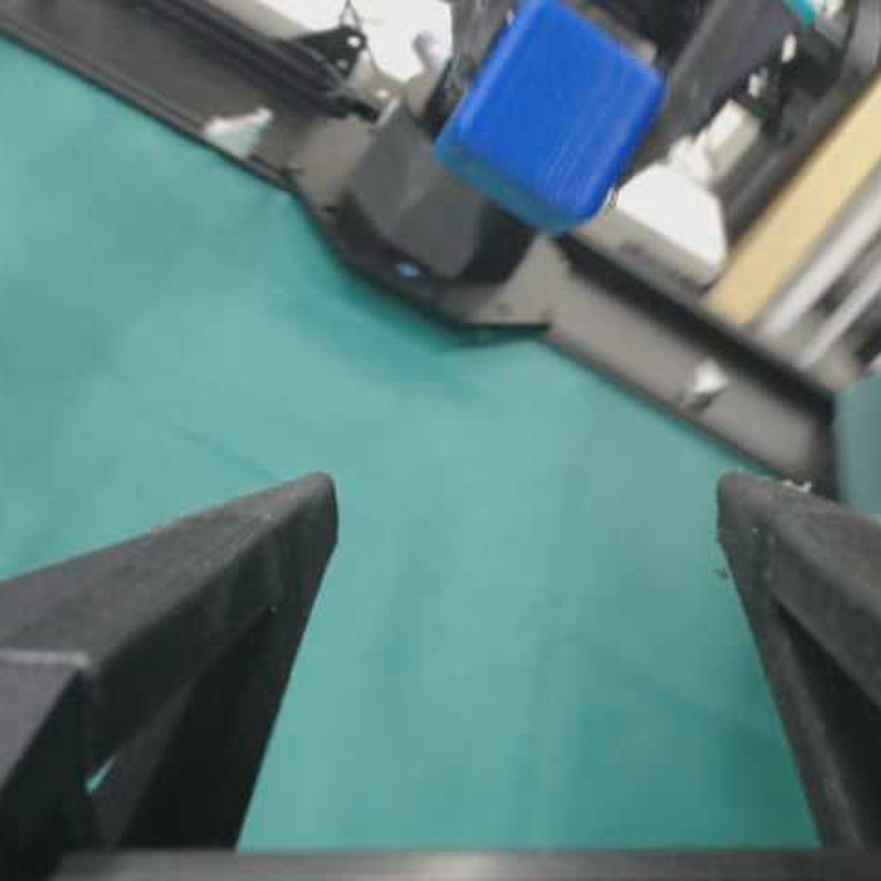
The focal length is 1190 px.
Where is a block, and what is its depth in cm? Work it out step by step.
Location: (547, 109)
Edges: (479, 71), (626, 164)
Size in the image = sqrt((626 - 479)**2 + (164 - 71)**2) = 174 px
True size ~ 4.0 cm
Depth = focal length * true size / size in the image = 1190 * 4.0 / 174 = 27.4 cm
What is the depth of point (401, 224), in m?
0.710
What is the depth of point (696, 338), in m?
0.894
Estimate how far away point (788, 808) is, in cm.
61.6
